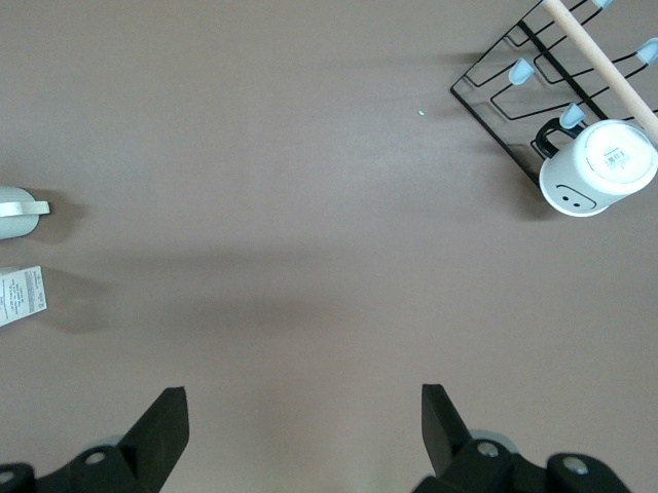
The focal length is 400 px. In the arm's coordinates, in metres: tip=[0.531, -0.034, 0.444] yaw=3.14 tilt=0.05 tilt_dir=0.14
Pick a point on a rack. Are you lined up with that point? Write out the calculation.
Rack: pixel (521, 67)
Going straight down, the gripper lands at: (336, 251)
Gap right in the image ≈ 0.200 m
Gap up in the image ≈ 0.213 m
Image right, in the arm's axes = (cos(yaw), sin(yaw)) = (cos(3.14), sin(3.14)) = (-1.000, 0.002)
Image up, in the arm's axes = (-sin(yaw), cos(yaw)) = (-0.002, -1.000)
Move = gap right × image right + gap up × image up = 0.200 × (-1.000, 0.002) + 0.213 × (-0.002, -1.000) = (-0.200, -0.213) m
Goal = tip + move = (0.531, -0.034) + (-0.200, -0.213) = (0.331, -0.247) m
Length of the move = √((-0.200)² + (-0.213)²) = 0.292 m
Lined up (within 0.02 m)? 0.292 ≥ 0.02, so no
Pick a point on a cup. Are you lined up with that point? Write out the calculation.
Cup: pixel (609, 161)
Going straight down, the gripper lands at: (336, 251)
Gap right in the image ≈ 0.297 m
Gap up in the image ≈ 0.115 m
Image right, in the arm's axes = (cos(yaw), sin(yaw)) = (cos(3.14), sin(3.14)) = (-1.000, 0.002)
Image up, in the arm's axes = (-sin(yaw), cos(yaw)) = (-0.002, -1.000)
Move = gap right × image right + gap up × image up = 0.297 × (-1.000, 0.002) + 0.115 × (-0.002, -1.000) = (-0.297, -0.114) m
Goal = tip + move = (0.531, -0.034) + (-0.297, -0.114) = (0.234, -0.148) m
Length of the move = √((-0.297)² + (-0.114)²) = 0.318 m
Lined up (within 0.02 m)? 0.318 ≥ 0.02, so no
